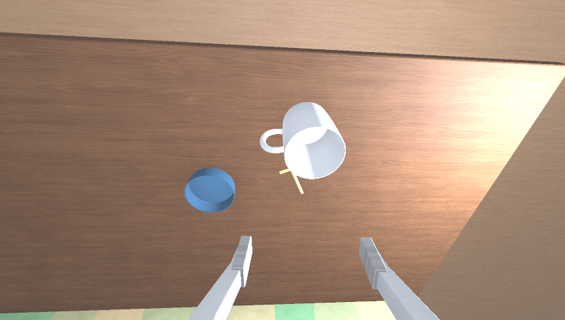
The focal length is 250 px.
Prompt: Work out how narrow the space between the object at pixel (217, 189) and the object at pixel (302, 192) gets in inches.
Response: 4

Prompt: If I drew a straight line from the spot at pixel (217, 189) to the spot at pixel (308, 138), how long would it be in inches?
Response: 9

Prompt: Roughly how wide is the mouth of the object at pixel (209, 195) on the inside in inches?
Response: 4

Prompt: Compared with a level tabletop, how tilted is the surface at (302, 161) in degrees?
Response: 88

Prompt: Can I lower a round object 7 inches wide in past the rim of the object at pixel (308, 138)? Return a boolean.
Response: False

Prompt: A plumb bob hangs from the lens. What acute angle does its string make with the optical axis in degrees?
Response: 34

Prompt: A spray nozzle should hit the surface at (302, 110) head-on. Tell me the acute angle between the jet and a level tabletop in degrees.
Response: 3

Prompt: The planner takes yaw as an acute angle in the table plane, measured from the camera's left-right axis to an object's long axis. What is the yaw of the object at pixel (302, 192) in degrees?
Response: 69

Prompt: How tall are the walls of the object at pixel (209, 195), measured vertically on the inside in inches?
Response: 1

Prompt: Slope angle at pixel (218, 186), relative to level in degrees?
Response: 0

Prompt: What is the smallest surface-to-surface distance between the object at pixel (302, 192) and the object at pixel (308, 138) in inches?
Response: 2

